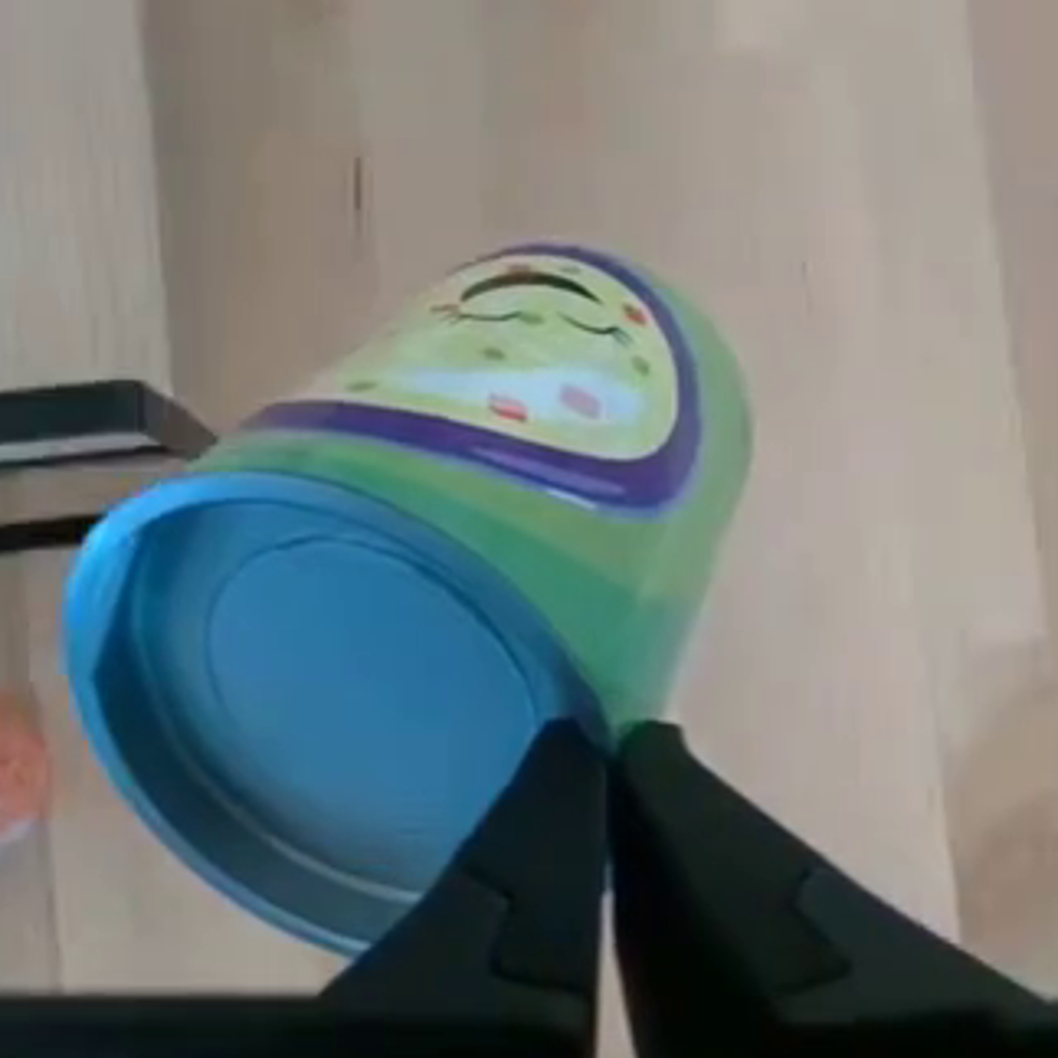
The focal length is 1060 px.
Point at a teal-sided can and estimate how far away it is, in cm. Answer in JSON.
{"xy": [286, 656], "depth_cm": 12.9}
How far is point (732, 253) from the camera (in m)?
0.40
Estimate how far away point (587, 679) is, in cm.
10.2
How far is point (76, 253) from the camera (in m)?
0.25
